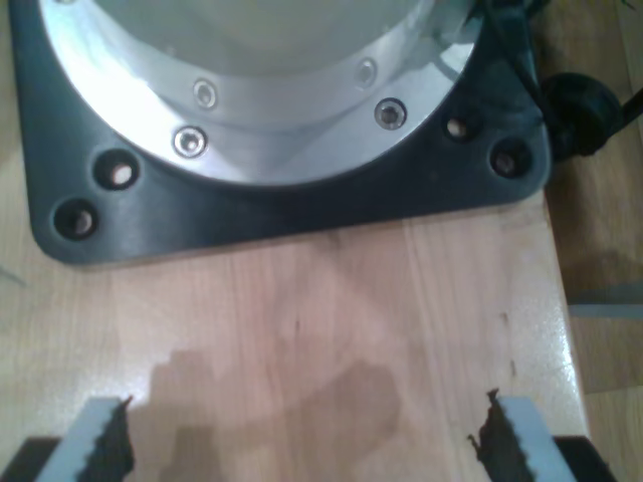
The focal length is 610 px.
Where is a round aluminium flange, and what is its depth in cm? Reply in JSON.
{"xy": [280, 111], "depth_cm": 11.7}
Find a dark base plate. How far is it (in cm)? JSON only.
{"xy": [301, 216], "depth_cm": 16.1}
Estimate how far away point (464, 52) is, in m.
0.153
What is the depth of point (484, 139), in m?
0.178
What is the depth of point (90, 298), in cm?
17.4
